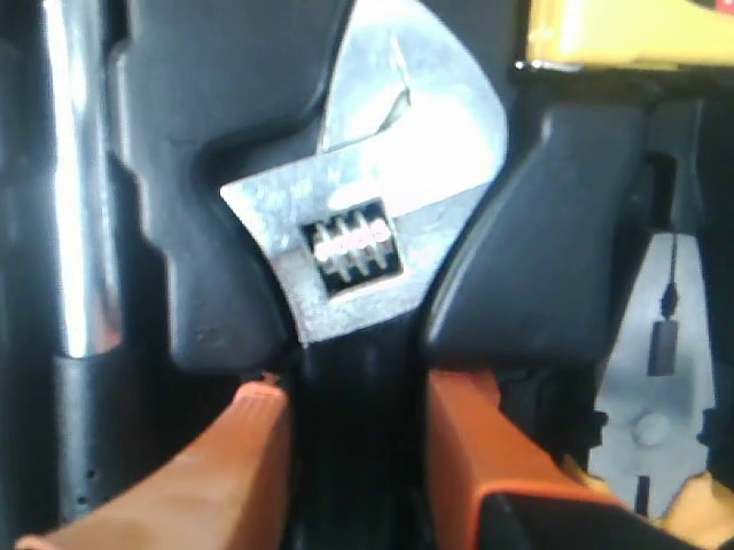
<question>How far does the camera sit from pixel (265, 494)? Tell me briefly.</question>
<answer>That's 0.070 metres.</answer>
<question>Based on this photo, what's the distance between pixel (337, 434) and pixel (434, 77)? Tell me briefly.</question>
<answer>They're about 0.065 metres apart.</answer>
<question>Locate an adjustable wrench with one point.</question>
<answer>(367, 219)</answer>
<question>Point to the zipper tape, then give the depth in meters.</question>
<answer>I don't see any zipper tape in this image.</answer>
